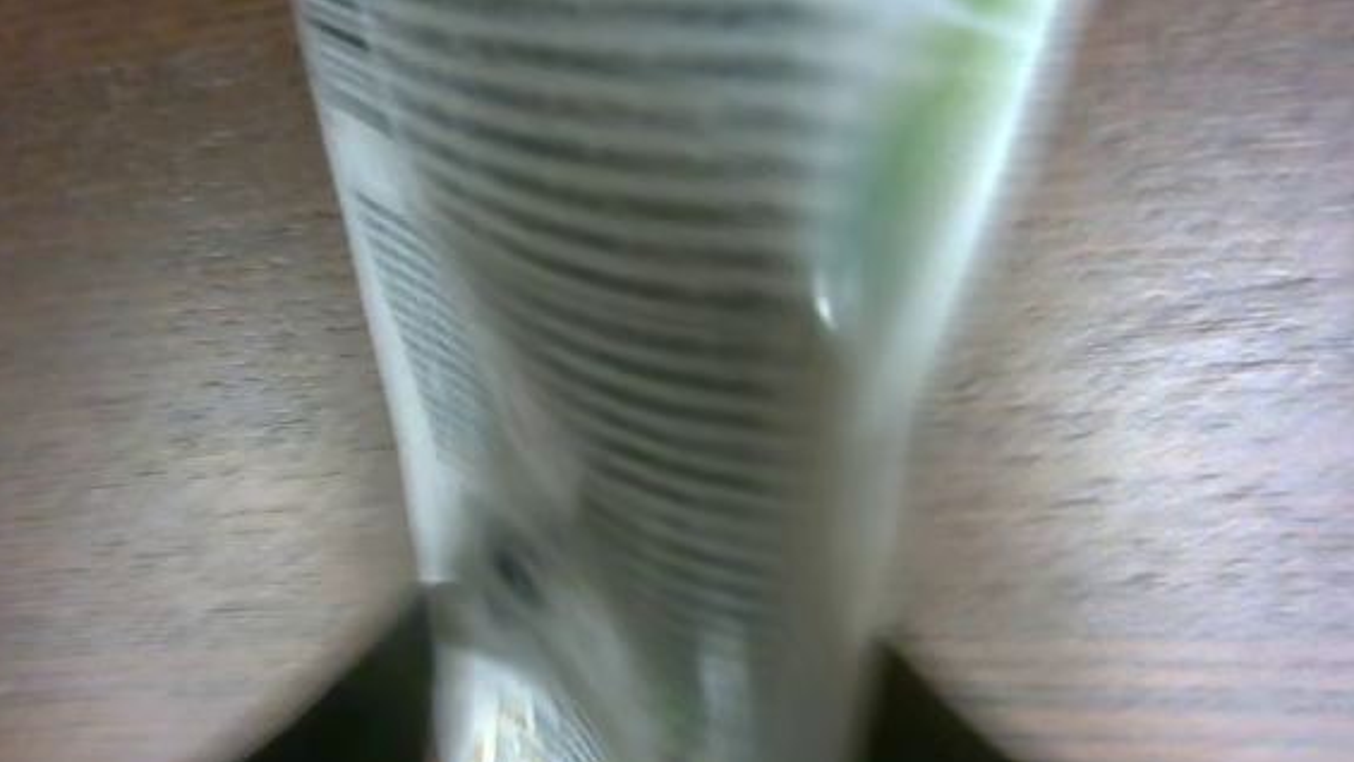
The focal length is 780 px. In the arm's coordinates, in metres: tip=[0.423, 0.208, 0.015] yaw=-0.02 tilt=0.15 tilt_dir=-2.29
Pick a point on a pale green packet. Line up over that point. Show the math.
Pale green packet: at (672, 116)
Where the gripper would land: (628, 561)
Error right in the image ≈ 0.004 m
Error up in the image ≈ 0.058 m
Image right, in the arm's axes = (cos(yaw), sin(yaw)) = (cos(-0.02), sin(-0.02)) = (1.000, -0.020)
Image up, in the arm's axes = (-sin(yaw), cos(yaw)) = (0.020, 1.000)
Move = error right * image right + error up * image up = 0.004 * (1.000, -0.020) + 0.058 * (0.020, 1.000) = (0.005, 0.058) m
Goal = tip + move = (0.423, 0.208) + (0.005, 0.058) = (0.428, 0.266) m
Distance to move = sqrt(0.005^2 + 0.058^2) = 0.058 m
Lined up before the move (within 0.02 m)? 0.058 >= 0.02, so no
